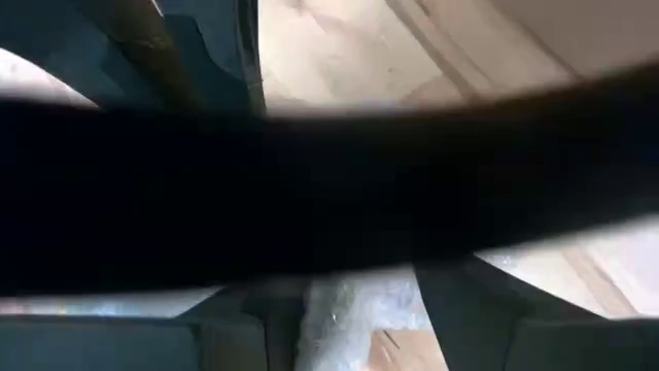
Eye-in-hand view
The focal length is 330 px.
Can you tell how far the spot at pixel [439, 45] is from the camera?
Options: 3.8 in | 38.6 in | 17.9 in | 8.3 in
8.3 in
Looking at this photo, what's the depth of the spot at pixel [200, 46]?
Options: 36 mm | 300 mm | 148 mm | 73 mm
73 mm
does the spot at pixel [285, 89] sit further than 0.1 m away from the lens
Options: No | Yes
Yes
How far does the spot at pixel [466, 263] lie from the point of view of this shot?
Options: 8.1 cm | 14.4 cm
8.1 cm
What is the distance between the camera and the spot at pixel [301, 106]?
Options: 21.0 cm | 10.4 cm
21.0 cm
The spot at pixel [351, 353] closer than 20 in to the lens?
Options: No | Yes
Yes
